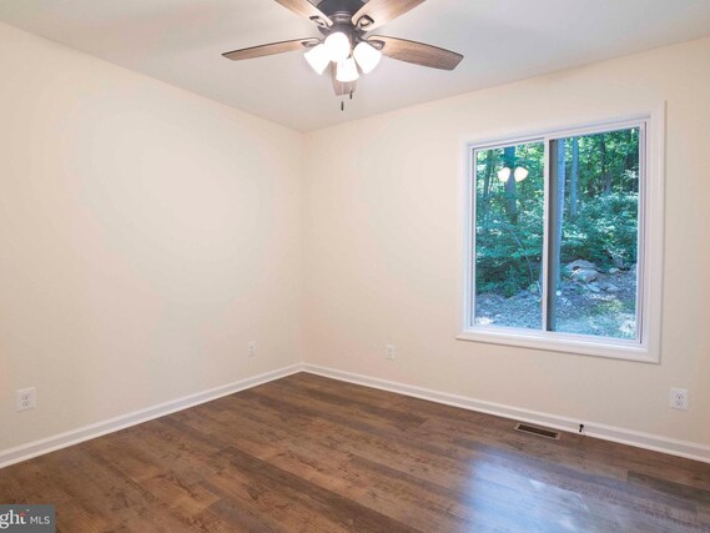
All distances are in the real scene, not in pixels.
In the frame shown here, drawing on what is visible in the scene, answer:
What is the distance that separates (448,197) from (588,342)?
148cm

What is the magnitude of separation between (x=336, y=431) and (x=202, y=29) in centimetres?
264

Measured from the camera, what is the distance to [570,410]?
2.66 m

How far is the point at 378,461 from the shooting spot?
7.54 ft

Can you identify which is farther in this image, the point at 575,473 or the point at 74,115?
the point at 74,115

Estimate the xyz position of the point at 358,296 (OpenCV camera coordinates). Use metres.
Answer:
(0.04, 0.29, 3.75)

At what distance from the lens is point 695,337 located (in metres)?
2.25

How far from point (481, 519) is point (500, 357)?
4.54 feet

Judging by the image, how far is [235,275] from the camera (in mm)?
3530

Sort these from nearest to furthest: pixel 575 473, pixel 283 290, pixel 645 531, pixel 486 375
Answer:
pixel 645 531 < pixel 575 473 < pixel 486 375 < pixel 283 290

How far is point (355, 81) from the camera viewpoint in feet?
7.15

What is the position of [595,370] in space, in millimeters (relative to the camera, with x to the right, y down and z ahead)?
(1623, 696, 2568)

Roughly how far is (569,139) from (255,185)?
2642 mm

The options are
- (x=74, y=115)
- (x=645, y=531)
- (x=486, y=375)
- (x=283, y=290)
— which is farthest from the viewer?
(x=283, y=290)

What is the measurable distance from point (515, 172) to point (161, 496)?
10.2 ft

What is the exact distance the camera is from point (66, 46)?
249 centimetres

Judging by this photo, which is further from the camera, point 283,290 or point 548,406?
point 283,290

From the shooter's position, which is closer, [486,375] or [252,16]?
[252,16]

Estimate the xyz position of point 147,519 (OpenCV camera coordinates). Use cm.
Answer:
(-94, 116, 182)

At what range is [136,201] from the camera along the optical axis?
9.36 feet

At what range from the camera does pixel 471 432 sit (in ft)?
8.71

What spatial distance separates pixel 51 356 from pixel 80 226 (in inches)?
32.5

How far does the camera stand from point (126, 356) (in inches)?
111
